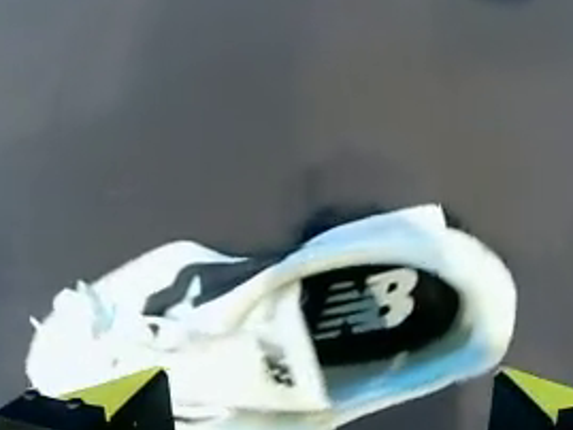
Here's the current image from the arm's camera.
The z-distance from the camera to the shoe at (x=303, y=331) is 173 mm.
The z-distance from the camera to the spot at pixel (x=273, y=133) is 276 mm.
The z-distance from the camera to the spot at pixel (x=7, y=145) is 307 mm.
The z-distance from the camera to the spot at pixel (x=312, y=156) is 272 mm.
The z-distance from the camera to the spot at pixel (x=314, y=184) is 272 mm.
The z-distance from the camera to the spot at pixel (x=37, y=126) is 303 mm.
